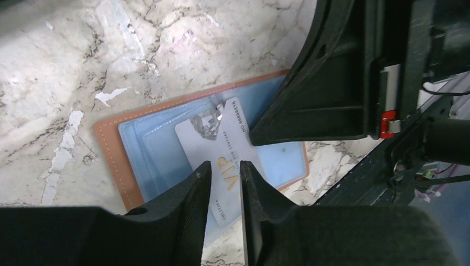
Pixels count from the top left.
To be level with the silvery VIP card, the gripper must still advance 35 mm.
To bring the tool in line with the silvery VIP card, nudge it left.
